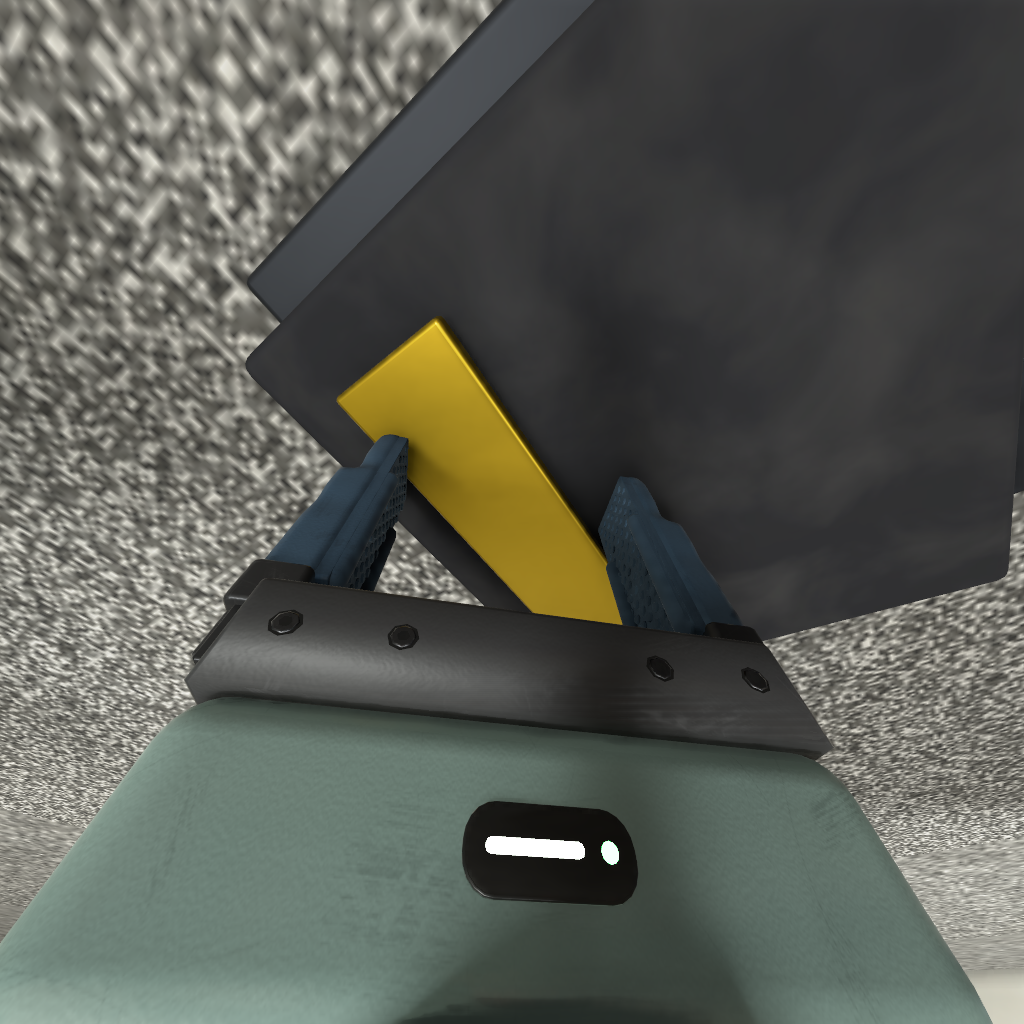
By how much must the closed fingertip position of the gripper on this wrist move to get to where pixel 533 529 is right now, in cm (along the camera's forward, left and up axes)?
(0.9, -1.0, -1.8)

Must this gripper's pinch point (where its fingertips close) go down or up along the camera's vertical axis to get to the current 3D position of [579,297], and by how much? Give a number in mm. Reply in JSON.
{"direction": "up", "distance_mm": 58}

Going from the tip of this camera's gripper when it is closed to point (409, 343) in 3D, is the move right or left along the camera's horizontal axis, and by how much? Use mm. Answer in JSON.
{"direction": "left", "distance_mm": 33}

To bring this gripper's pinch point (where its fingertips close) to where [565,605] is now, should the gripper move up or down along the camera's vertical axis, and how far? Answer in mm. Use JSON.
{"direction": "down", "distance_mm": 57}

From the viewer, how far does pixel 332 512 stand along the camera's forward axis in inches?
3.75

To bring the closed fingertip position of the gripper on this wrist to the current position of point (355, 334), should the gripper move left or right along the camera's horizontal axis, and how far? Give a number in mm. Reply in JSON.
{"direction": "left", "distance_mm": 54}

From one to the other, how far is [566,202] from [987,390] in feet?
0.50

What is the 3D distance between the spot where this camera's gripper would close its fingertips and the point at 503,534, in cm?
2.4

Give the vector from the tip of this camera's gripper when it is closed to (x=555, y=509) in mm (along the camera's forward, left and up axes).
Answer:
(2, -19, -9)

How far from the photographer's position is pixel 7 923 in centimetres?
116.5

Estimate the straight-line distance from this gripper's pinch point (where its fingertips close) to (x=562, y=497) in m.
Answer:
0.02

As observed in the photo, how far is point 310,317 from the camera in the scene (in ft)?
0.42

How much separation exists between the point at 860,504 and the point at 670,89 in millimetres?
157

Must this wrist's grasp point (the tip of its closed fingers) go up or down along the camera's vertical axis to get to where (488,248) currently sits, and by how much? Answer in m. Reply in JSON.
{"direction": "up", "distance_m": 0.069}

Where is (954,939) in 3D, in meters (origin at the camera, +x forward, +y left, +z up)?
(1.052, -1.241, -1.199)

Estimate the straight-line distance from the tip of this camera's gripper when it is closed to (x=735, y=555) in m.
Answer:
0.11

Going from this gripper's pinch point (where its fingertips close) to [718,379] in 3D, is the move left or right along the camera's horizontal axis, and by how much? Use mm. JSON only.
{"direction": "right", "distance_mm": 72}

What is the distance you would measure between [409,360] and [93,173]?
0.646ft

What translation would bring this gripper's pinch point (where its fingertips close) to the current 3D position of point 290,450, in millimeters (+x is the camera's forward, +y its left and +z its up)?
(96, 147, 31)

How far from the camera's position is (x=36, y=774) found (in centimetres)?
54.4
